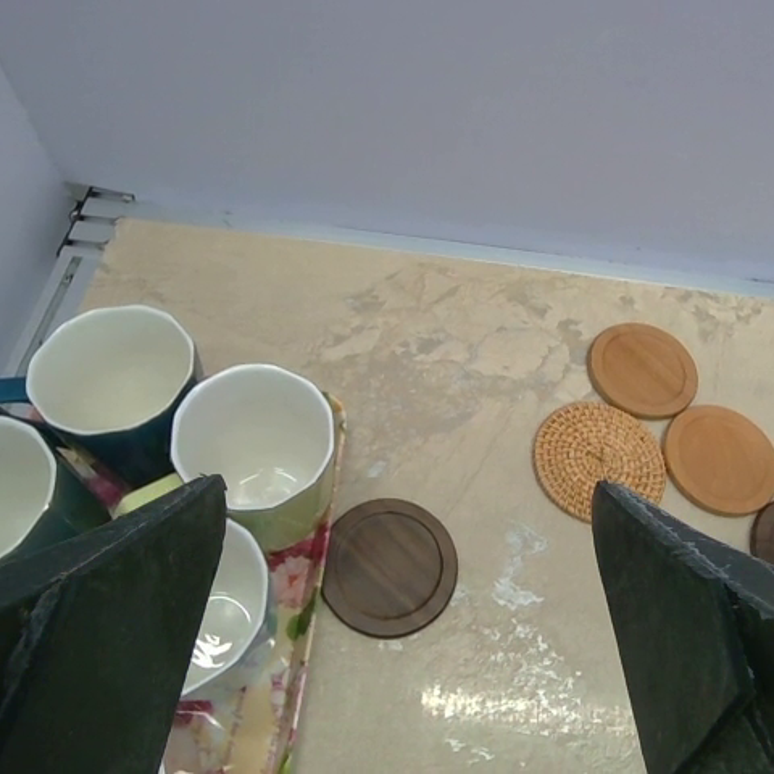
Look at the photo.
What's the along-axis gap between the gripper tips and the cup @ <107, 379>?
1) 25.6 centimeters
2) 16.6 centimeters
Answer:
2) 16.6 centimeters
Along the direction of approach, how far does the dark coaster @ <391, 571> lie ahead of the tips?
1) 6.2 centimeters
2) 10.3 centimeters
3) 3.8 centimeters
Answer:
2) 10.3 centimeters
How far the fingers are from the woven coaster @ <587, 444>?
1) 34.1 centimeters
2) 22.8 centimeters
Answer:
1) 34.1 centimeters
my fingertips and the tan coaster @ <642, 370>: how far apart?
1) 22.4 centimeters
2) 12.5 centimeters
3) 39.9 centimeters
Answer:
3) 39.9 centimeters
Exercise: find the lateral displacement from the fingertips to the dark coaster @ <391, 571>.
1) left: 2.4 centimeters
2) right: 2.4 centimeters
Answer:
1) left: 2.4 centimeters
